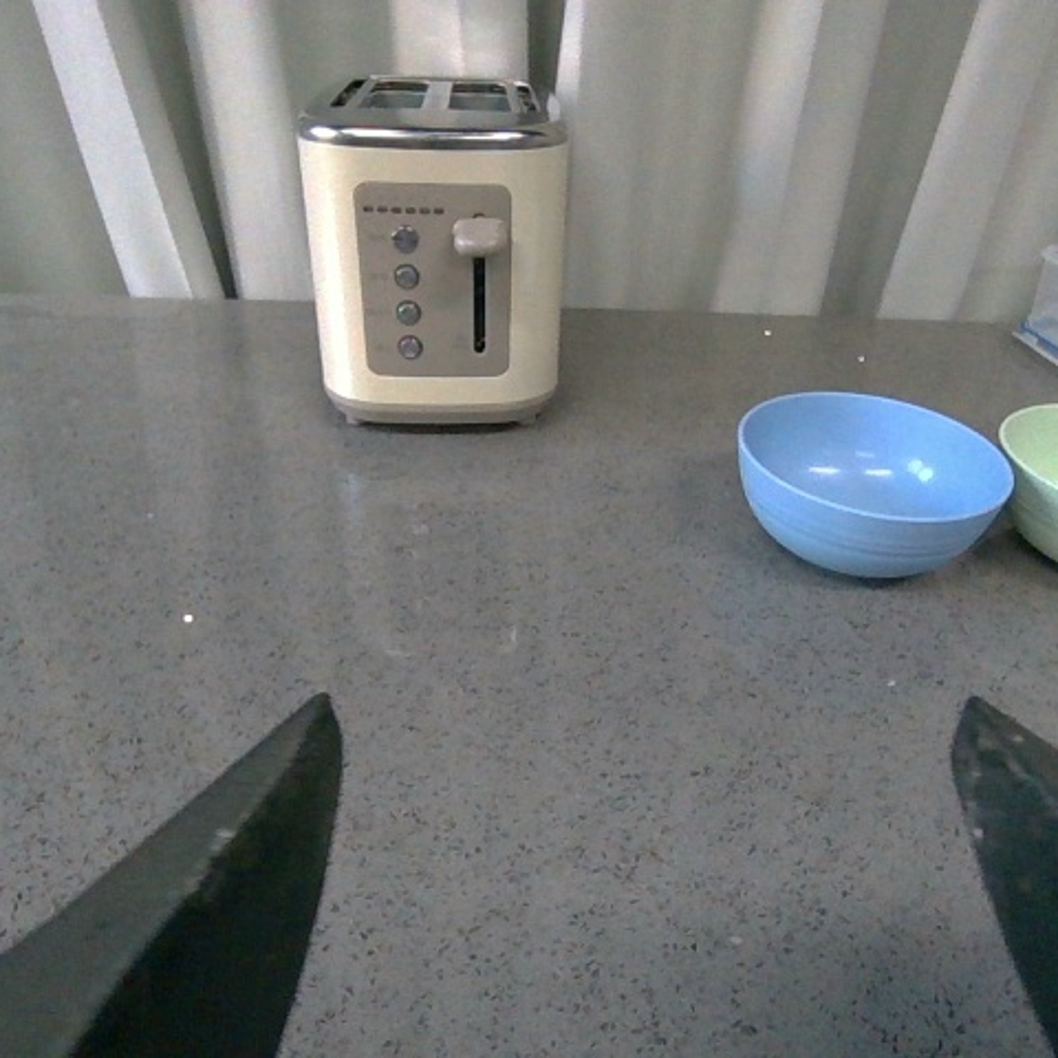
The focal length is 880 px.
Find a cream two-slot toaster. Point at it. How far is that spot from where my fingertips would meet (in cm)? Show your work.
Where the fingertips would meet: pixel (631, 727), depth ≈ 10.2 cm
Cream two-slot toaster: pixel (430, 175), depth ≈ 46.1 cm
Ahead = object depth − fingertip depth = 46.1 − 10.2 = 35.9 cm
Right of the fingertips ≈ -7.4 cm
Down from the fingertips ≈ -21.4 cm
Distance = √(ahead² + right² + down²) = √(35.9² + (-7.4)² + (-21.4)²) = 42.4 cm
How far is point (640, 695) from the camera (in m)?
0.364
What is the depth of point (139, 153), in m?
0.676
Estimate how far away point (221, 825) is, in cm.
7.6
